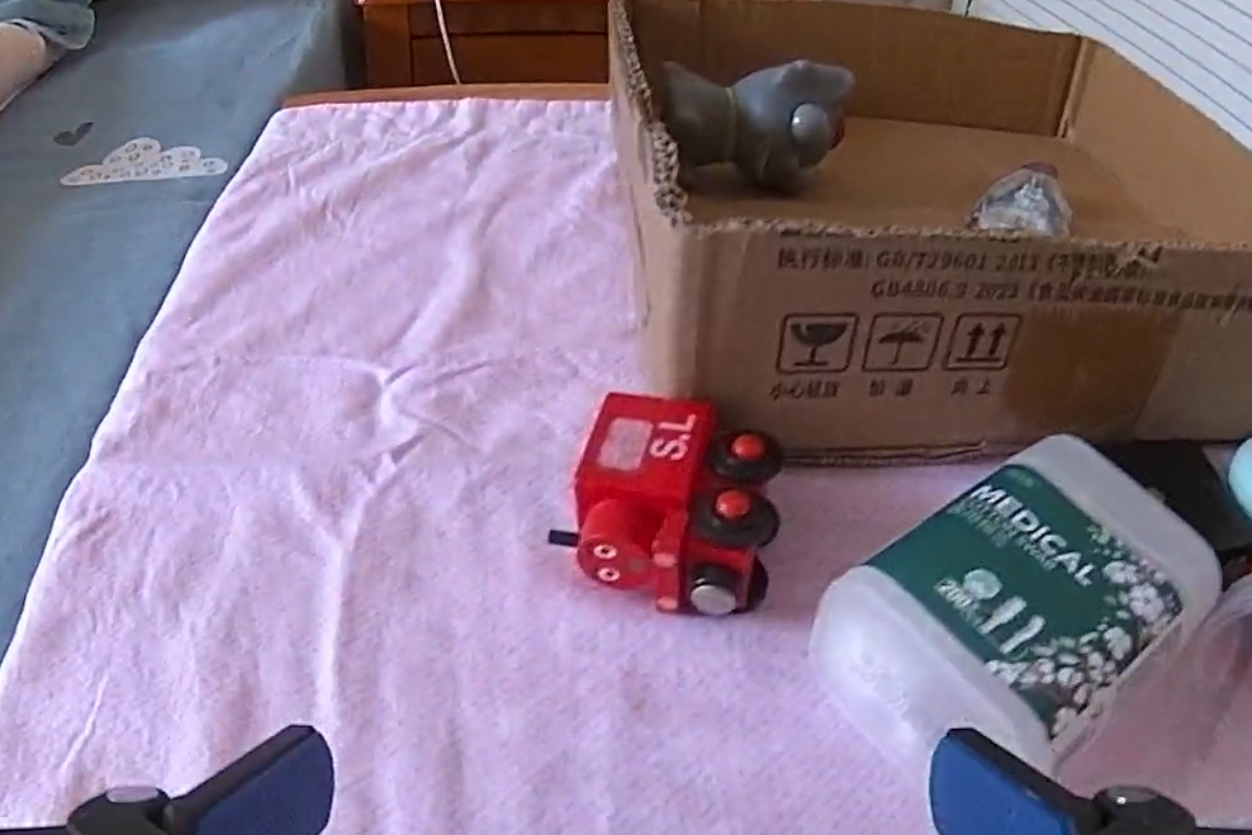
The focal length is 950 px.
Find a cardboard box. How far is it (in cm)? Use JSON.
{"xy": [843, 316], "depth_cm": 23.2}
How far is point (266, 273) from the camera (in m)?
0.329
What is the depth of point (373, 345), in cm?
30.0
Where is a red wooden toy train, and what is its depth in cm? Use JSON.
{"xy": [674, 511], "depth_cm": 22.3}
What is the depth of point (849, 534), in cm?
25.4
